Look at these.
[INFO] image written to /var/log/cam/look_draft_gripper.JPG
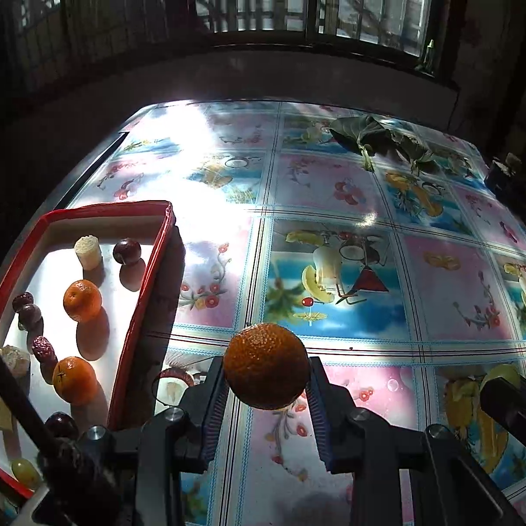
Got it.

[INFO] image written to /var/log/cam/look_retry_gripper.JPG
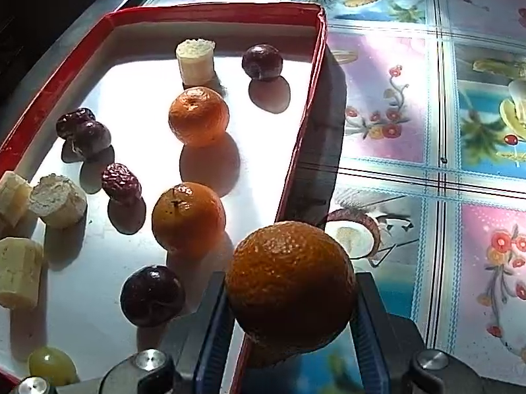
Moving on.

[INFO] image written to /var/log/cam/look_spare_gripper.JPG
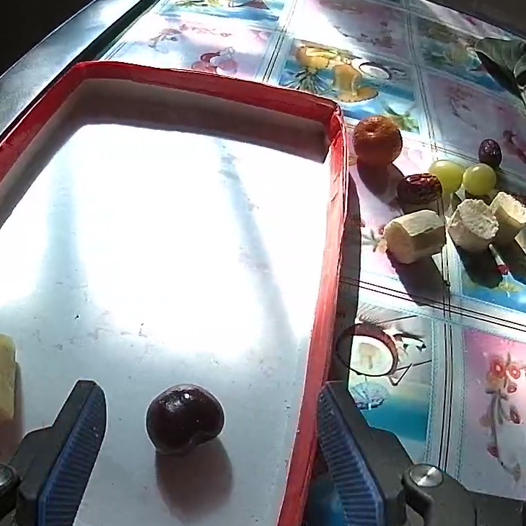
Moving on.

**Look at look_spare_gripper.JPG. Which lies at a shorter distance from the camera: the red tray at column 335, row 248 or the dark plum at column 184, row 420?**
The dark plum sits closer.

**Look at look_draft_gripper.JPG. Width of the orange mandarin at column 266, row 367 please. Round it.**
I'd estimate 4 centimeters.

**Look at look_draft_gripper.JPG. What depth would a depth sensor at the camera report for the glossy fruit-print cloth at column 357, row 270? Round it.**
24 centimeters or so.

